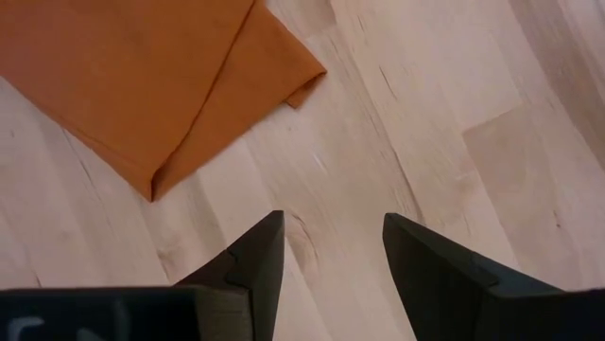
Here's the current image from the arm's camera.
**Range to point <436, 137>?**
It's roughly 21.1 cm from the lens.

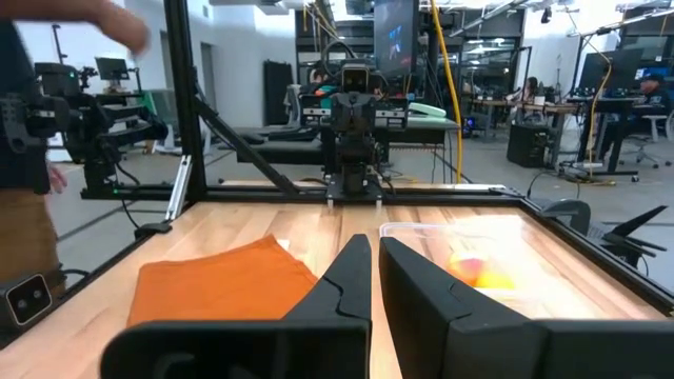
**Range to point <179, 108>?**
It's roughly 73.0 cm from the lens.

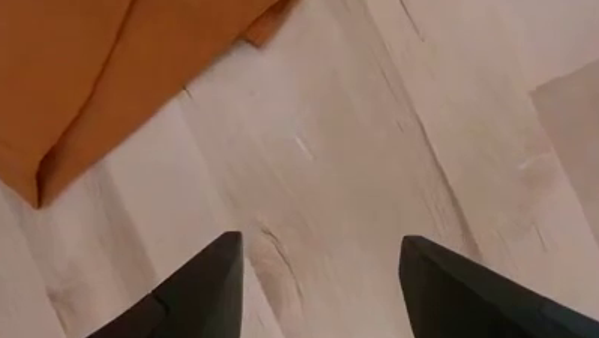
**Range to point <443, 173>?**
It's roughly 21.4 cm from the lens.

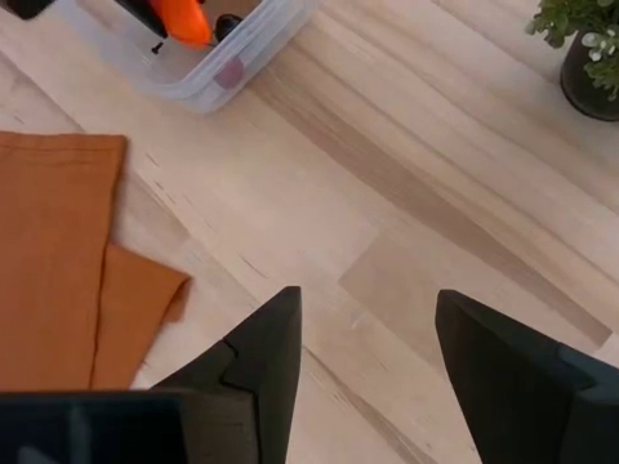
**Range to point <43, 62>?**
It's roughly 36.8 cm from the lens.

